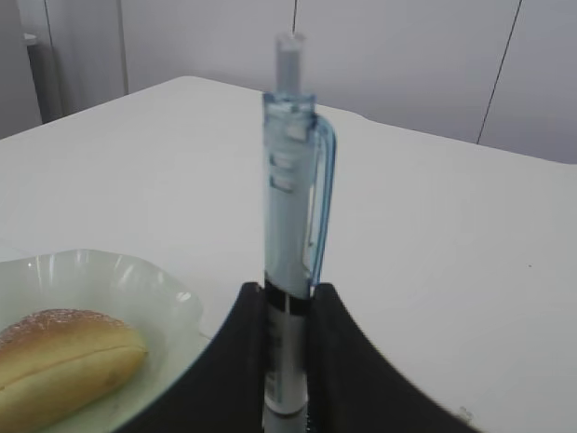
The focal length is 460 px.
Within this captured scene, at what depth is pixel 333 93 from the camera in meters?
0.92

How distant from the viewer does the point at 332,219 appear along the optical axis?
548 mm

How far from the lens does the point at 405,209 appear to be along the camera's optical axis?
0.58 meters

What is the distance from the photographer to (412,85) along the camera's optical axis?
0.85m

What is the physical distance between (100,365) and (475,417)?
0.26 metres

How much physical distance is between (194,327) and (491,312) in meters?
0.27

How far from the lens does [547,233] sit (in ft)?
1.79

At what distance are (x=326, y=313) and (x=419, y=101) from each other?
2.713ft

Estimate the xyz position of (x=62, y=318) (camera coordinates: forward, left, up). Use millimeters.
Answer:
(311, 151, -68)

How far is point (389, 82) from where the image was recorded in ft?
2.83

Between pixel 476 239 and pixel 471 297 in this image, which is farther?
pixel 476 239

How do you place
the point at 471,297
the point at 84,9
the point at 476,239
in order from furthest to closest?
the point at 84,9
the point at 476,239
the point at 471,297

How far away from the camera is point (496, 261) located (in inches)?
19.51

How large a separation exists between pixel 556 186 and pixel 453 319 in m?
0.35

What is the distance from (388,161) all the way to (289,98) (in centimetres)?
62.7

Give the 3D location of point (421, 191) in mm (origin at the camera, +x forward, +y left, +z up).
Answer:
(619, -180, 34)

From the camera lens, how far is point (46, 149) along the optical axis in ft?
2.17

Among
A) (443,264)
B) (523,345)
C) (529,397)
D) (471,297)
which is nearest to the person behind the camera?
(529,397)

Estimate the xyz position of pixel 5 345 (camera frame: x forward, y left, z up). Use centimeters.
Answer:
(28.6, 17.4, -7.9)

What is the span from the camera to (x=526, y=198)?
616 mm

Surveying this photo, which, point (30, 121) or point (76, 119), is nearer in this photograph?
point (76, 119)

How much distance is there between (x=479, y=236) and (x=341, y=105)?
0.48 m
